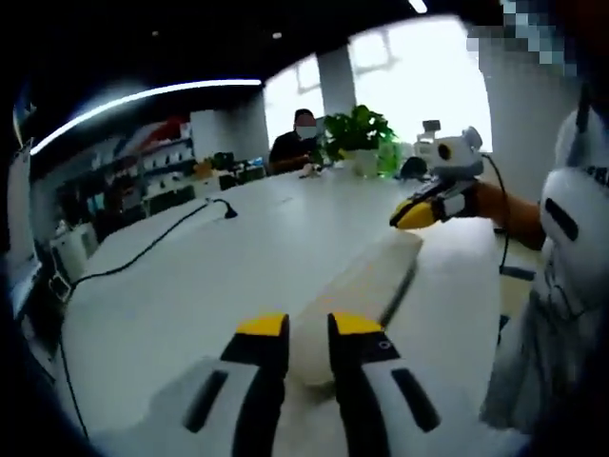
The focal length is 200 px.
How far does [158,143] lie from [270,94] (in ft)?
9.241

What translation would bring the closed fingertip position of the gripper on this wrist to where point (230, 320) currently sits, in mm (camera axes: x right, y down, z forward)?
(-82, 49, 59)

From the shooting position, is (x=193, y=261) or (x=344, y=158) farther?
(x=344, y=158)

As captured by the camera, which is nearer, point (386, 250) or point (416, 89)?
point (386, 250)

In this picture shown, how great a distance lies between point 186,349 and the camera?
141 millimetres

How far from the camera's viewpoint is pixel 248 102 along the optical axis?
408.6cm

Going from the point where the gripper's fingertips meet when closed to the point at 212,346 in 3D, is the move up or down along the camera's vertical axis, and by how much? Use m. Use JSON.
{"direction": "down", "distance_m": 0.065}

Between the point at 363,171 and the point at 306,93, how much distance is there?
114.78 inches

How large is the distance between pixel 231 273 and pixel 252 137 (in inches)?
194.00

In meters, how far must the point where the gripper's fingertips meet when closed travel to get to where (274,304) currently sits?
0.094

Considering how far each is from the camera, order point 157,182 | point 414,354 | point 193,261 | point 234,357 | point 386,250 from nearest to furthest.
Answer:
point 234,357 → point 414,354 → point 386,250 → point 193,261 → point 157,182

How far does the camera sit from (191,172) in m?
2.725

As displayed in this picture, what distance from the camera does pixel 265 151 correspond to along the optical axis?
4.250 metres

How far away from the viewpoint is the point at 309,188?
2.454 ft

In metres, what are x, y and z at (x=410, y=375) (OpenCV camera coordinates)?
(0.038, 0.056, 0.053)

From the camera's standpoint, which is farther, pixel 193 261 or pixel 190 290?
pixel 193 261

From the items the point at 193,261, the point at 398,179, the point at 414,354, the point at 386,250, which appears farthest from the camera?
the point at 398,179

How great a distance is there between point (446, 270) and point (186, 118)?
5.538 metres

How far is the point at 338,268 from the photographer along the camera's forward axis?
255 millimetres

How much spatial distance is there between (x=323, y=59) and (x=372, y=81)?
39.90 inches

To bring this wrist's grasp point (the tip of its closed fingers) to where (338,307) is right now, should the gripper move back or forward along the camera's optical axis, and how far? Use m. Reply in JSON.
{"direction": "forward", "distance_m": 0.036}

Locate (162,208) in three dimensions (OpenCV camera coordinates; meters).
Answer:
(-2.891, -0.344, 3.088)

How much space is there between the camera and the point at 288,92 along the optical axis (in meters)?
3.175

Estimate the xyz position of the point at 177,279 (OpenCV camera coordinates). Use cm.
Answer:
(-21.3, 8.4, 25.9)

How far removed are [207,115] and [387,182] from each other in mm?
5193

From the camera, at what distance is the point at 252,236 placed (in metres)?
0.386

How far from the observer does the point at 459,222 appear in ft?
1.066
